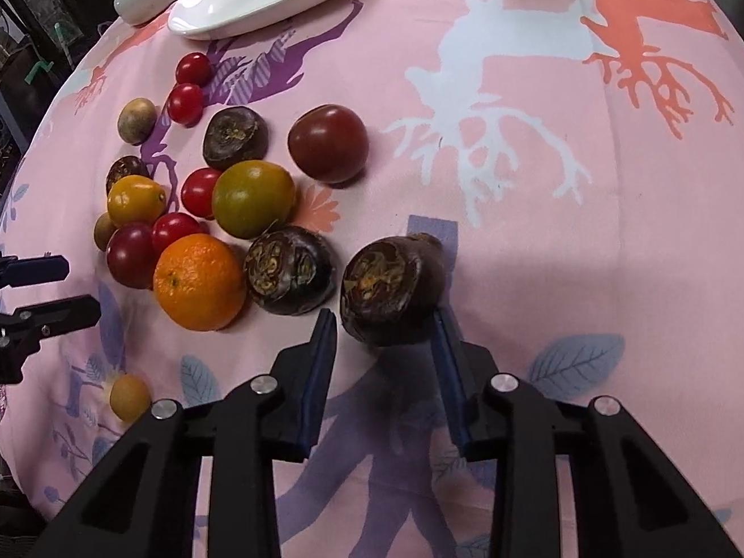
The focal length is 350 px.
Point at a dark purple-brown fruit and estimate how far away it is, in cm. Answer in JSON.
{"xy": [391, 291], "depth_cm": 11.4}
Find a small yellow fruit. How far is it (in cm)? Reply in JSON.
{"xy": [136, 199], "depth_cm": 17.4}
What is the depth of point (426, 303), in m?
0.115
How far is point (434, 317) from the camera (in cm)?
11.5
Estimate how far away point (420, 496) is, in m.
0.113
